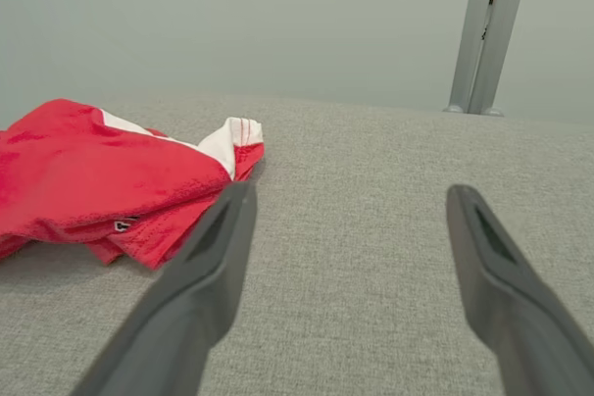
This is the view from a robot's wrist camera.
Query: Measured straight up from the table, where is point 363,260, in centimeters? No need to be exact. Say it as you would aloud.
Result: zero centimetres
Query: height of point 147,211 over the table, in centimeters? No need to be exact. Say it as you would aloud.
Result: three centimetres
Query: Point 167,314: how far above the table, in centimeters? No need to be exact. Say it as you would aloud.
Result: fourteen centimetres
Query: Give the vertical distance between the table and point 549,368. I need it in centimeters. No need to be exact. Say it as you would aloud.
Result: fourteen centimetres
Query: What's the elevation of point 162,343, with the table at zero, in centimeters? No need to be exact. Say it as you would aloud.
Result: fourteen centimetres
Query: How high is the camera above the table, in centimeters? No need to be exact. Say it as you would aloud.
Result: twenty centimetres
